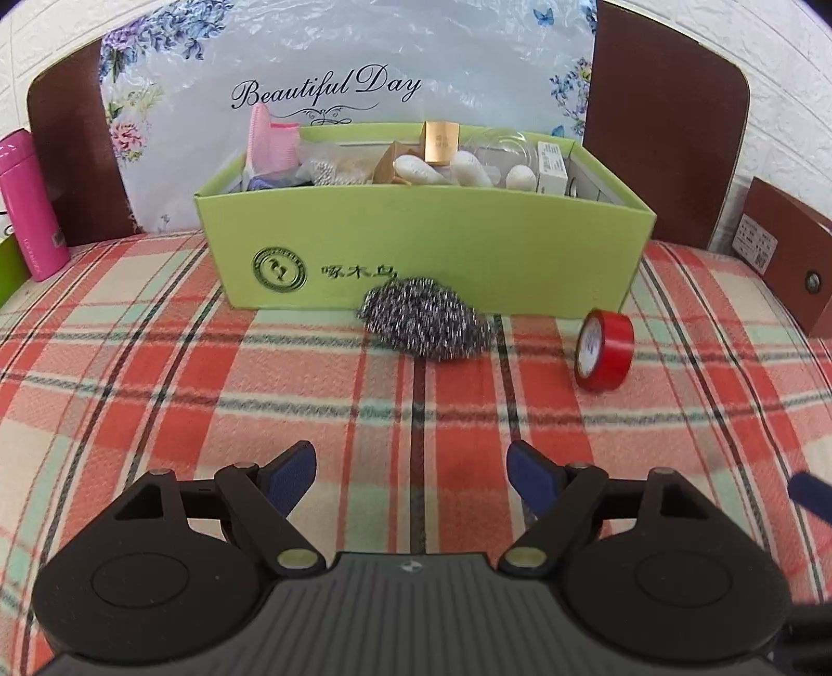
**What size is the steel wool scourer along its longest edge, in m?**
0.077 metres

**Give me the width of the steel wool scourer, please. Report lengths in m.**
0.043 metres

**Quick check: how far is the flowered plastic sheet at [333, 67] from the red tape roll at [602, 351], in m?**
0.307 metres

**Out of the green box and the flowered plastic sheet, which is closer in?**
the green box

**In the actual world, the steel wool scourer at [424, 325] is how far from the green box at [427, 245], in m?**
0.048 metres

